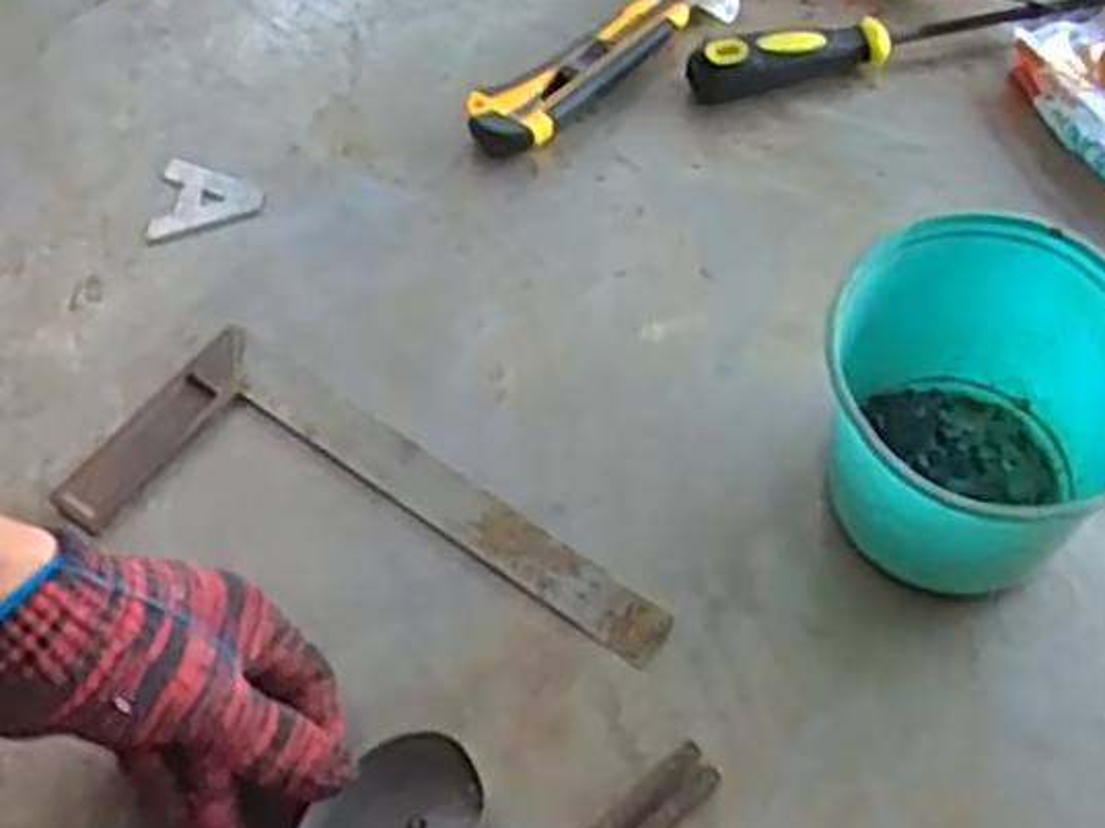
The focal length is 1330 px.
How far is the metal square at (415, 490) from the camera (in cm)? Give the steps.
Endpoints: (66, 478), (674, 623)
True span: about 26.4 cm
Apparent span = sqrt((674 - 66)^2 + (623 - 478)^2) = 625 px
Distance from the camera = focal length * true span / apparent span = 1330 * 26.4 / 625 = 56.2 cm
